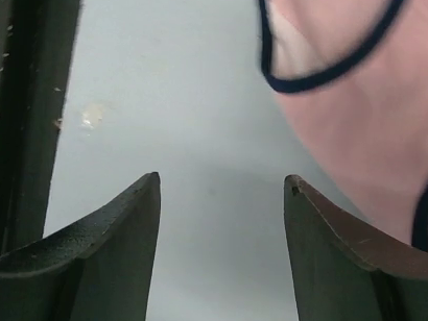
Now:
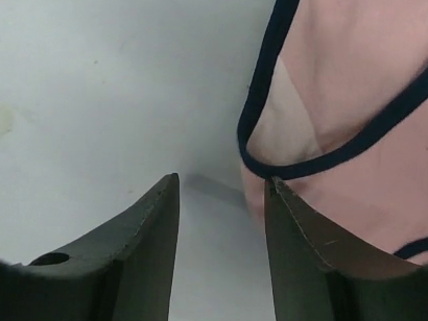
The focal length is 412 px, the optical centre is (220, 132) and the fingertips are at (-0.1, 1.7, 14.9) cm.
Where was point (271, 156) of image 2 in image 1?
[290, 74]
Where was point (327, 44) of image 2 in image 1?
out of view
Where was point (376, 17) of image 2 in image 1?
out of view
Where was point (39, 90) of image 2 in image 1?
[113, 84]
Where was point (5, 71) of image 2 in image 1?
[91, 78]
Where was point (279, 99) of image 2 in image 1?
[280, 33]
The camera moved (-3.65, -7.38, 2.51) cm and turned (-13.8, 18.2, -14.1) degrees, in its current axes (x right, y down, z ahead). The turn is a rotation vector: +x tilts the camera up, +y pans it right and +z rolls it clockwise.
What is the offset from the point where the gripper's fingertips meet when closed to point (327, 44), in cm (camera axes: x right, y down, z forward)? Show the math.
Same point in image 1: out of view, so can't triangulate
Depth ≈ 14.7 cm
Right of the camera = (x - centre x) · depth / focal length = (327 - 220) · 14.7 / 412 = 3.8 cm
Down from the camera = (y - centre y) · depth / focal length = (44 - 132) · 14.7 / 412 = -3.1 cm
From the fingertips = (right, down, depth) - fingertips = (3.8, -3.1, 14.7) - (-0.1, 1.7, 14.9) = (3.9, -4.8, -0.2) cm
If I closed now, would that point be between the fingertips? no
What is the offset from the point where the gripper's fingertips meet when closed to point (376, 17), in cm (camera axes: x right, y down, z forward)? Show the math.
Same point in image 1: out of view, so can't triangulate
Depth ≈ 14.6 cm
Right of the camera = (x - centre x) · depth / focal length = (376 - 220) · 14.6 / 412 = 5.5 cm
Down from the camera = (y - centre y) · depth / focal length = (17 - 132) · 14.6 / 412 = -4.1 cm
From the fingertips = (right, down, depth) - fingertips = (5.5, -4.1, 14.6) - (-0.1, 1.7, 14.9) = (5.6, -5.8, -0.3) cm
If I closed now, would that point be between the fingertips? no
